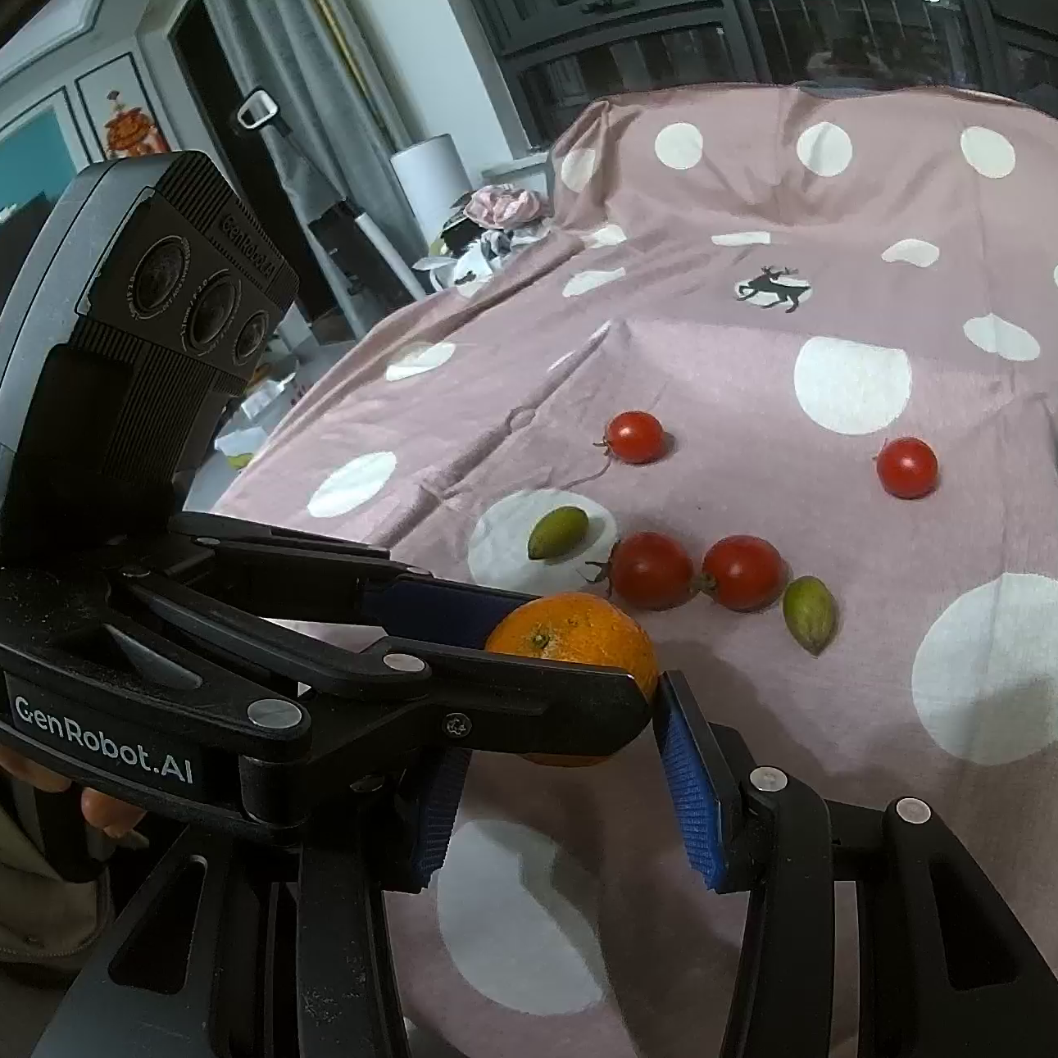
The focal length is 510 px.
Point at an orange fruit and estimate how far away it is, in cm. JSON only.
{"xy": [575, 627], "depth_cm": 10.8}
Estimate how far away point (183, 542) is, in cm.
10.2
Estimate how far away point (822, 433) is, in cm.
23.6
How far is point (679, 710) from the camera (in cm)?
9.6
